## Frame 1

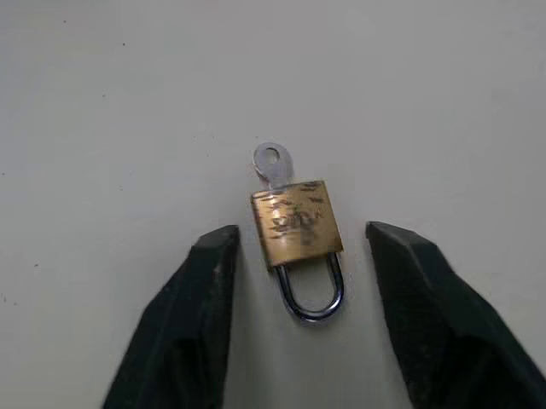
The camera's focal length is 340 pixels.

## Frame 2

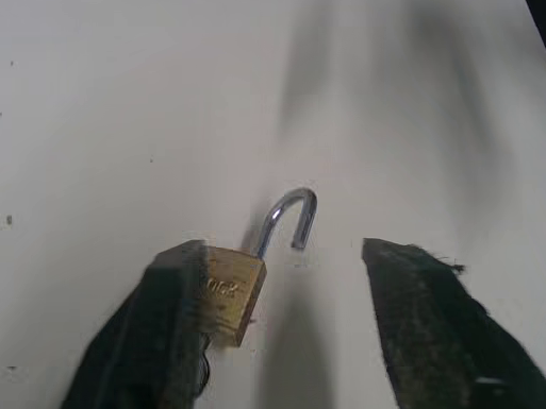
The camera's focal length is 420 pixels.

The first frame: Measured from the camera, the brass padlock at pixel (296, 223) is 0.10 meters away.
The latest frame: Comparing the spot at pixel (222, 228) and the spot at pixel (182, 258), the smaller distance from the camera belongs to the spot at pixel (182, 258).
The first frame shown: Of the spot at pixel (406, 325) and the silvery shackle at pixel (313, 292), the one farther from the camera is the silvery shackle at pixel (313, 292).
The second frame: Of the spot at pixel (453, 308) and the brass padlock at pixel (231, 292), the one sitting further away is the brass padlock at pixel (231, 292).
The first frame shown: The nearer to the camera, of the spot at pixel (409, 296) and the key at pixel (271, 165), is the spot at pixel (409, 296).
